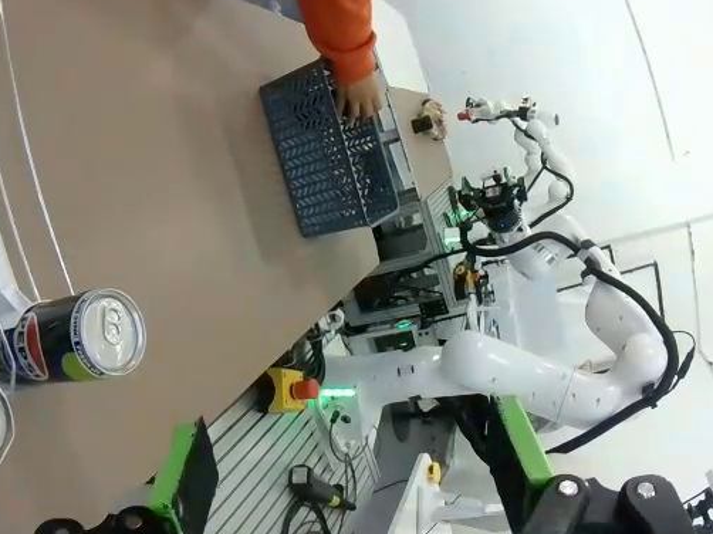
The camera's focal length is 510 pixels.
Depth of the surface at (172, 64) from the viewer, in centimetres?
Approximately 62.8 cm
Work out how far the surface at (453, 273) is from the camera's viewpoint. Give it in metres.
Approximately 2.998 m
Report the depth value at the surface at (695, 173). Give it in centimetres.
Approximately 352.8 cm
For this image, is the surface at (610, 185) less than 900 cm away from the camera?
Yes
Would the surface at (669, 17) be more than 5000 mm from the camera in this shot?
No
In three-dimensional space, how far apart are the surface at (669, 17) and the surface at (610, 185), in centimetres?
Approximately 152.6 cm
